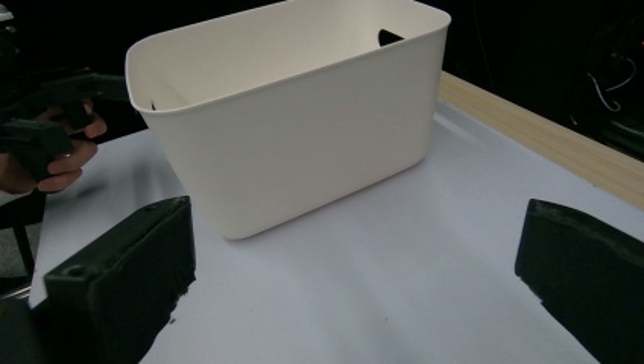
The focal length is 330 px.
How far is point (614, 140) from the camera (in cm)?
114.6
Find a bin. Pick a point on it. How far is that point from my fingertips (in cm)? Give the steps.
Where the fingertips would meet: pixel (347, 207), depth ≈ 11.2 cm
Bin: pixel (283, 91), depth ≈ 22.5 cm
Ahead = object depth − fingertip depth = 22.5 − 11.2 = 11.3 cm
Right of the fingertips ≈ -3.5 cm
Down from the fingertips ≈ -7.1 cm
Total distance = √(ahead² + right² + down²) = √(11.3² + (-3.5)² + (-7.1)²) = 13.8 cm
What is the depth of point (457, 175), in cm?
34.0
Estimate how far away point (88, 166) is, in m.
0.43
